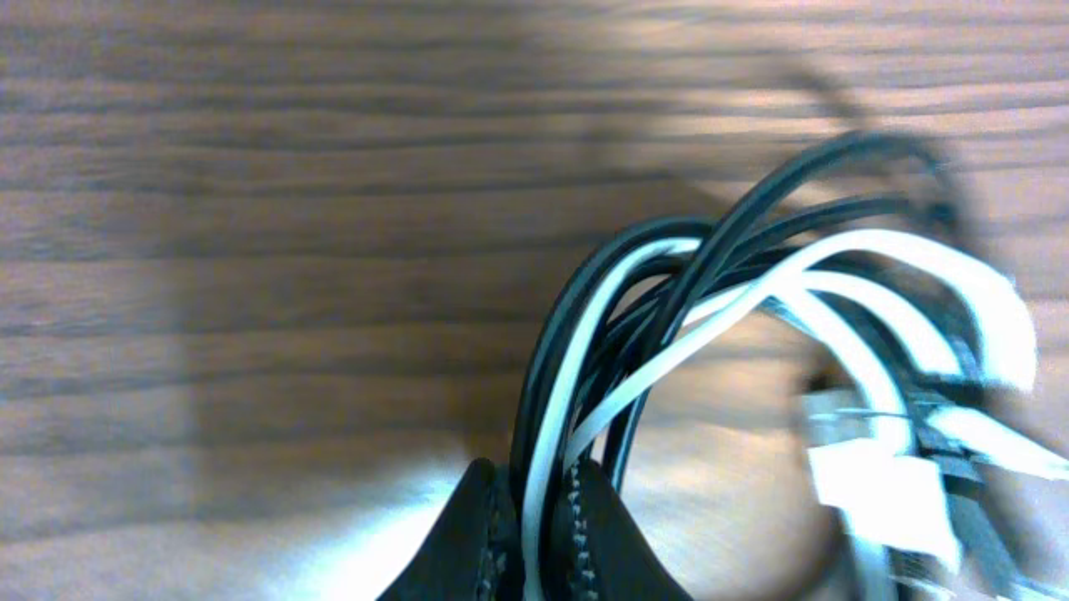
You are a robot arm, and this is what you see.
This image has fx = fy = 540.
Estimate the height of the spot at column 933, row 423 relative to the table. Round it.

Its height is 2 cm.

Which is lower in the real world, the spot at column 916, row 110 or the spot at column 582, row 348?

It's the spot at column 916, row 110.

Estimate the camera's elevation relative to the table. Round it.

The camera is at 11 cm.

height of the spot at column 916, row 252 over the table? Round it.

It's 2 cm up.

